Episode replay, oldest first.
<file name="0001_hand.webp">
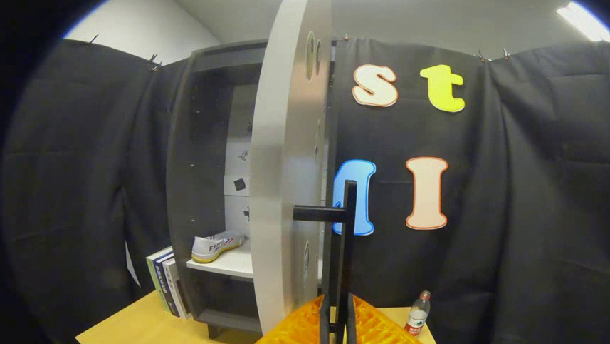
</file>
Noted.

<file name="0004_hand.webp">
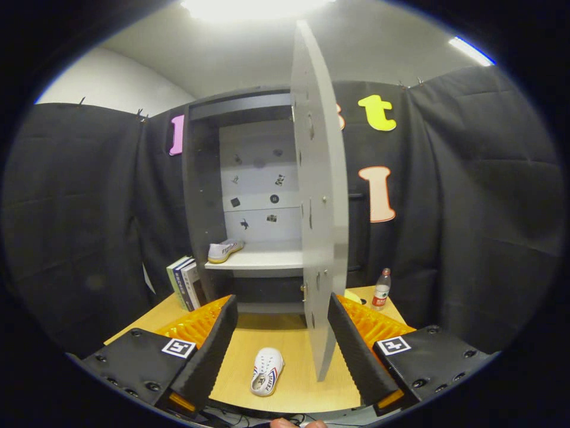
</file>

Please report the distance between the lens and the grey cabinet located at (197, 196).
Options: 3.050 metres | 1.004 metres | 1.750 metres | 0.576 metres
0.576 metres
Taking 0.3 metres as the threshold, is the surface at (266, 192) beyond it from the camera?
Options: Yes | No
Yes
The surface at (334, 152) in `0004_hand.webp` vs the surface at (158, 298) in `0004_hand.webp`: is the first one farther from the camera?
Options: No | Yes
No
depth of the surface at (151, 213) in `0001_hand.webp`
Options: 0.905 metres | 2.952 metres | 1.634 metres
0.905 metres
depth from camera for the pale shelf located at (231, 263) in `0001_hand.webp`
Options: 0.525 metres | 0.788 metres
0.525 metres
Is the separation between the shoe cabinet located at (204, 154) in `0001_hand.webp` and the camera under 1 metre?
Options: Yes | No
Yes
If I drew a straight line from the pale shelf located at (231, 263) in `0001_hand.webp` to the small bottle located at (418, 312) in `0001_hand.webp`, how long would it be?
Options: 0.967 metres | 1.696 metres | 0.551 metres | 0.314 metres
0.551 metres
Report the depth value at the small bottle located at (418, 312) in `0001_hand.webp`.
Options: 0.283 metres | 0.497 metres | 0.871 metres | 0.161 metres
0.497 metres
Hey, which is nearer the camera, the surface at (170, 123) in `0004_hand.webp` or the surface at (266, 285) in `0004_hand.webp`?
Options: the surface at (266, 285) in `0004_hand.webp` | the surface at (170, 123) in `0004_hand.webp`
the surface at (266, 285) in `0004_hand.webp`
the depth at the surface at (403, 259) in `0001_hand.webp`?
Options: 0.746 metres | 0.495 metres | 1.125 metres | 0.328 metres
0.746 metres
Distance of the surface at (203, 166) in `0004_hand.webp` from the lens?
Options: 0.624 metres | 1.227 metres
0.624 metres
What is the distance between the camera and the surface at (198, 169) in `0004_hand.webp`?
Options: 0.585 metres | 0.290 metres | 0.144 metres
0.585 metres
